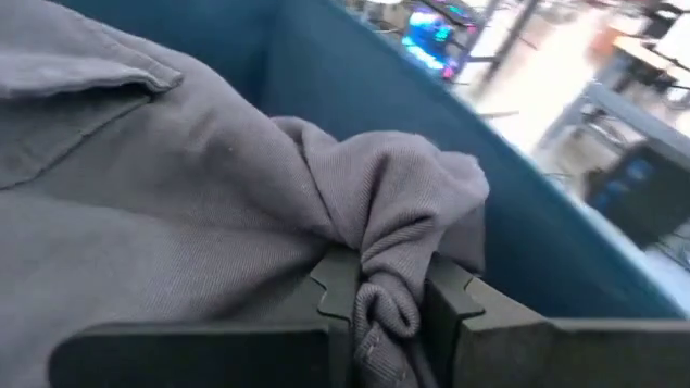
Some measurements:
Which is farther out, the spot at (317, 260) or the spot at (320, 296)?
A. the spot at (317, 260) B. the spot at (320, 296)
A. the spot at (317, 260)

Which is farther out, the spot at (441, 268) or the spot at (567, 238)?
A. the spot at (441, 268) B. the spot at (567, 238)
B. the spot at (567, 238)

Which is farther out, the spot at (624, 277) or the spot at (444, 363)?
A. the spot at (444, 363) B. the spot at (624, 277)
B. the spot at (624, 277)

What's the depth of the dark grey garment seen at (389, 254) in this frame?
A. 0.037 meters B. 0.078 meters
B. 0.078 meters

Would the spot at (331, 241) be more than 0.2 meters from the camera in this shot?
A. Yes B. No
B. No

